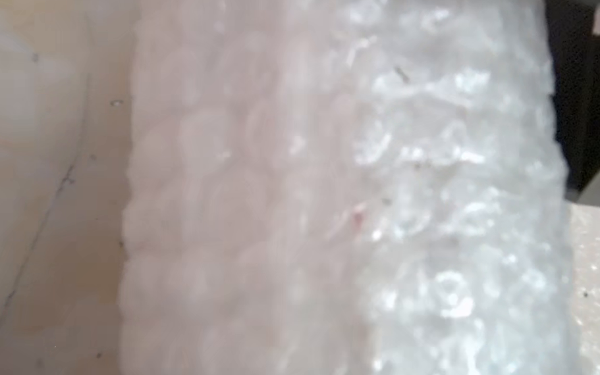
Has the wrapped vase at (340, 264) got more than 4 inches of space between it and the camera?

No

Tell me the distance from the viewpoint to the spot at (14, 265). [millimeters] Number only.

118

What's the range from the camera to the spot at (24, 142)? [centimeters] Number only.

12.3

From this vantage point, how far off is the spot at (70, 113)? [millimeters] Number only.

127

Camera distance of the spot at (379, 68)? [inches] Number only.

2.4

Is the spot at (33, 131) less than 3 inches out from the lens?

No

